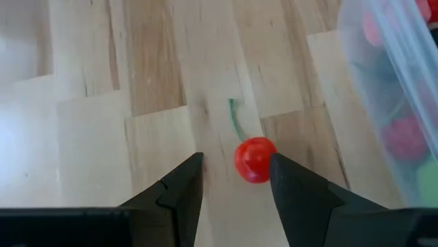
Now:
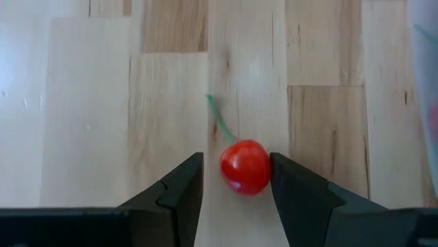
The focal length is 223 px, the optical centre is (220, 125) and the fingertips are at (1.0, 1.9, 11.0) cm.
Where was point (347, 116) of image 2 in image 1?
[316, 133]
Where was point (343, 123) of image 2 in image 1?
[314, 140]
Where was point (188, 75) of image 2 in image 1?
[174, 126]
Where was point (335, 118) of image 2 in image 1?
[306, 136]
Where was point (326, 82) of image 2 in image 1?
[292, 109]
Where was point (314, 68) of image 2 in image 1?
[279, 99]
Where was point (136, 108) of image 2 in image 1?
[136, 162]
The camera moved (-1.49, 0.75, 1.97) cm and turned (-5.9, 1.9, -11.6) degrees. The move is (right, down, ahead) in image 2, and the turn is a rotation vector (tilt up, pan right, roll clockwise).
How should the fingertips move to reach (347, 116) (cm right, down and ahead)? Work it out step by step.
Match in image 1: (316, 133)
Lens distortion: small
With the camera's turn undone = (316, 133) rotated by (5.9, -1.9, 11.6) degrees = (306, 128)
Parallax in x = 306 − 347 = -41 px
Pixels from centre = 306 − 220 = 86 px
Depth = (focal length × move right − pixels from centre × move ahead) ÷ parallax = (223 × (-1.49) − 86 × 1.97) ÷ (-41) = (-332.27 − 169.42) ÷ (-41) = -501.69 ÷ (-41) = 12.2 cm
Right of the camera = (x − centre x) × depth ÷ focal length = (347 − 220) × 12.2 ÷ 223 = 6.9 cm
Down from the camera = (y − centre y) × depth ÷ focal length = (116 − 125) × 12.2 ÷ 223 = -0.5 cm
Offset = (right, down, depth) − fingertips = (6.9, -0.5, 12.2) − (1.0, 1.9, 11.0) = (5.9, -2.4, 1.2) cm
Between the fingers? no
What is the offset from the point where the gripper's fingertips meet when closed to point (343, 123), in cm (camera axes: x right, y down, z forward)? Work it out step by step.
Match in image 1: (314, 140)
Lens distortion: small
With the camera's turn undone = (314, 140) rotated by (5.9, -1.9, 11.6) degrees = (302, 135)
Parallax in x = 302 − 343 = -41 px
Pixels from centre = 302 − 220 = 82 px
Depth = (focal length × move right − pixels from centre × move ahead) ÷ parallax = (223 × (-1.49) − 82 × 1.97) ÷ (-41) = (-332.27 − 161.54) ÷ (-41) = -493.81 ÷ (-41) = 12.0 cm
Right of the camera = (x − centre x) × depth ÷ focal length = (343 − 220) × 12.0 ÷ 223 = 6.6 cm
Down from the camera = (y − centre y) × depth ÷ focal length = (123 − 125) × 12.0 ÷ 223 = -0.1 cm
Offset = (right, down, depth) − fingertips = (6.6, -0.1, 12.0) − (1.0, 1.9, 11.0) = (5.6, -2.0, 1.0) cm
Between the fingers? no
